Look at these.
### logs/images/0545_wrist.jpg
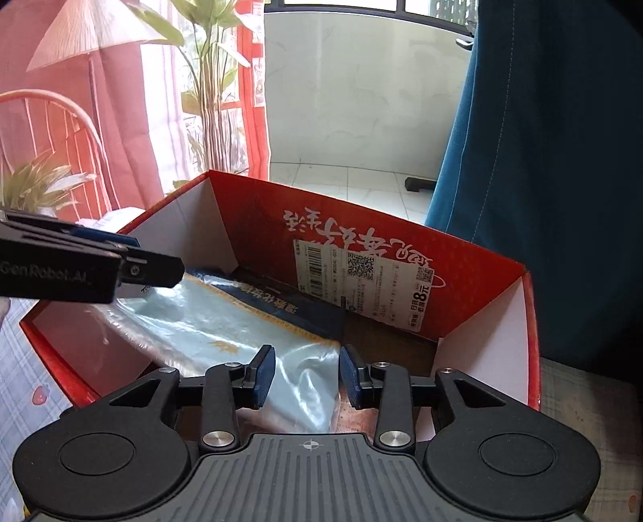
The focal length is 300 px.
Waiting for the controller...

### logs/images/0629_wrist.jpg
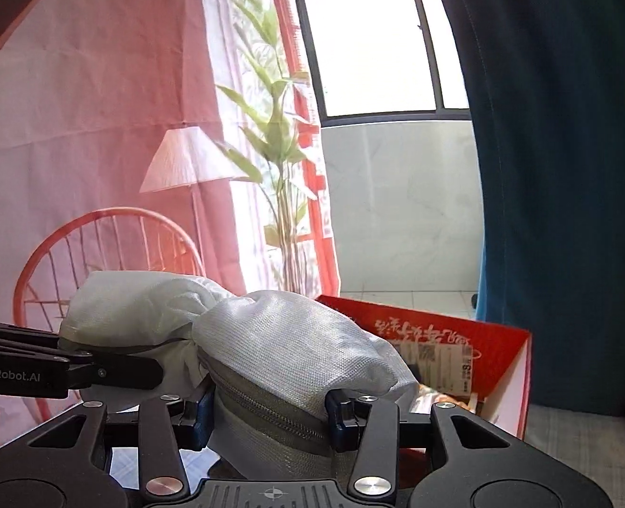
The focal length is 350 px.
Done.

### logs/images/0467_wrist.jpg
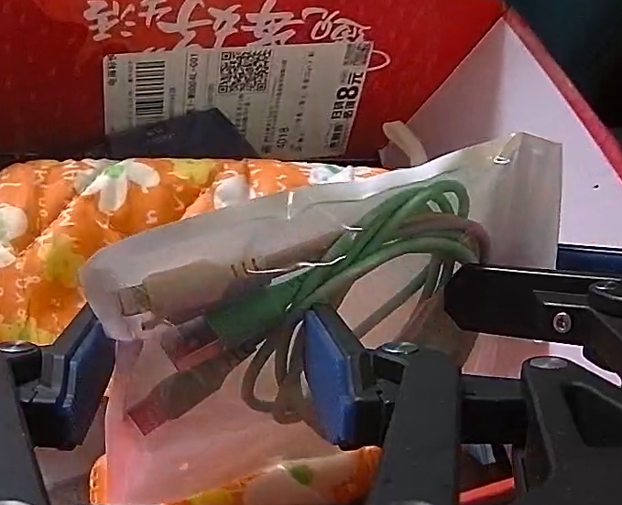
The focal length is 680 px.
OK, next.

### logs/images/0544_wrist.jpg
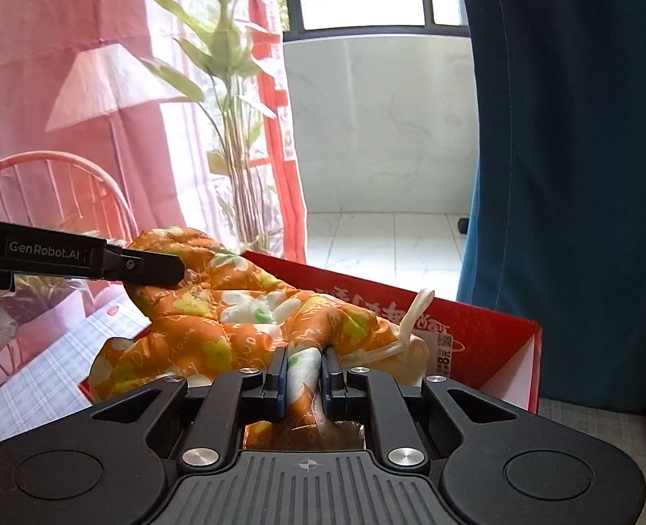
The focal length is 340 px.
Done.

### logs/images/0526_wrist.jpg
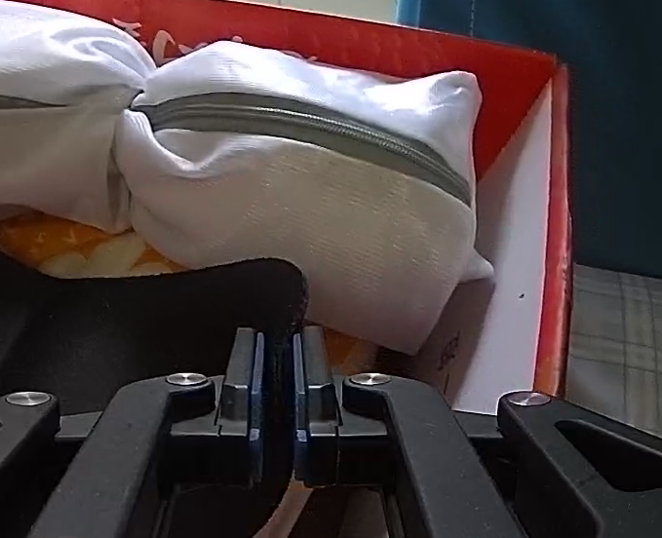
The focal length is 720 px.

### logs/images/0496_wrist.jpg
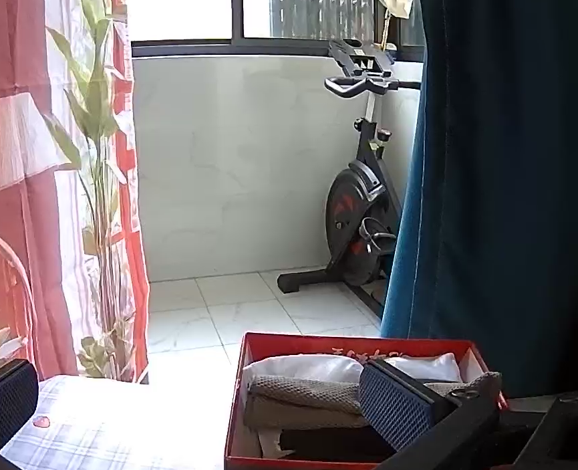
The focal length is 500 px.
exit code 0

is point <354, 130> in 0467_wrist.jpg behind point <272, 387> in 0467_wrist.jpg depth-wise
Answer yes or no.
yes
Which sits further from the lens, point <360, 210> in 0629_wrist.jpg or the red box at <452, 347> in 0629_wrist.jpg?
Looking at the red box at <452, 347> in 0629_wrist.jpg and point <360, 210> in 0629_wrist.jpg, the one further back is point <360, 210> in 0629_wrist.jpg.
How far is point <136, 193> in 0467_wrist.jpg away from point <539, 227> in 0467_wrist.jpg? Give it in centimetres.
A string stretched from point <136, 193> in 0467_wrist.jpg to point <539, 227> in 0467_wrist.jpg would measure 14.0 cm.
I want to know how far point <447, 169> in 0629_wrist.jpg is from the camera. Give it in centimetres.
Point <447, 169> in 0629_wrist.jpg appears at a camera distance of 187.2 cm.
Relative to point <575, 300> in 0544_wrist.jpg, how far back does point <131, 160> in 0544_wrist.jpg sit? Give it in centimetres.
From the camera, point <131, 160> in 0544_wrist.jpg is more distant than point <575, 300> in 0544_wrist.jpg by 27.1 cm.
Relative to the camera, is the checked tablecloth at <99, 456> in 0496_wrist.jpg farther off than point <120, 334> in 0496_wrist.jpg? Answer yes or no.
no
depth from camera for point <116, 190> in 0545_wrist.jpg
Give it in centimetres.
Relative to the camera, point <116, 190> in 0545_wrist.jpg sits at a depth of 48.0 cm.
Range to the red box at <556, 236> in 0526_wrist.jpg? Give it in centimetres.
The estimated depth of the red box at <556, 236> in 0526_wrist.jpg from the camera is 19.0 cm.
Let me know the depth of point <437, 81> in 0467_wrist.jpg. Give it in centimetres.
The distance from the camera to point <437, 81> in 0467_wrist.jpg comes out to 35.8 cm.
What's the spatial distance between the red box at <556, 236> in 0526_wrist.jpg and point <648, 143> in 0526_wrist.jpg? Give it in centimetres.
Between the red box at <556, 236> in 0526_wrist.jpg and point <648, 143> in 0526_wrist.jpg, the distance is 17.0 cm.
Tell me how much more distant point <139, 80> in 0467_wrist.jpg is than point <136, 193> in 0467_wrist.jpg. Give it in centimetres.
The depth of point <139, 80> in 0467_wrist.jpg minus the depth of point <136, 193> in 0467_wrist.jpg comes out to 5.6 cm.
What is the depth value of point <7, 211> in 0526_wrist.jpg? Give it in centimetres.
Looking through the camera, point <7, 211> in 0526_wrist.jpg is about 24.0 cm away.
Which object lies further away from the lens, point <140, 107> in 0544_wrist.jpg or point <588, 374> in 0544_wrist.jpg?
Depth comparison of point <140, 107> in 0544_wrist.jpg and point <588, 374> in 0544_wrist.jpg: the farther is point <140, 107> in 0544_wrist.jpg.
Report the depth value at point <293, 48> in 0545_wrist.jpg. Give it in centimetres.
Point <293, 48> in 0545_wrist.jpg appears at a camera distance of 133.2 cm.
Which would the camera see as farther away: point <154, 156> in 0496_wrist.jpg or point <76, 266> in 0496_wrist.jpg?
In terms of distance to the camera, between point <154, 156> in 0496_wrist.jpg and point <76, 266> in 0496_wrist.jpg the larger belongs to point <154, 156> in 0496_wrist.jpg.
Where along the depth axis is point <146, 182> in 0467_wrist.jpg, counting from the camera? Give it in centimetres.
The camera sees point <146, 182> in 0467_wrist.jpg at a depth of 24.6 cm.
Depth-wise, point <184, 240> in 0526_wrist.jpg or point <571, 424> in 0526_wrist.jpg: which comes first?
Of point <184, 240> in 0526_wrist.jpg and point <571, 424> in 0526_wrist.jpg, the one in front from the camera's view is point <571, 424> in 0526_wrist.jpg.
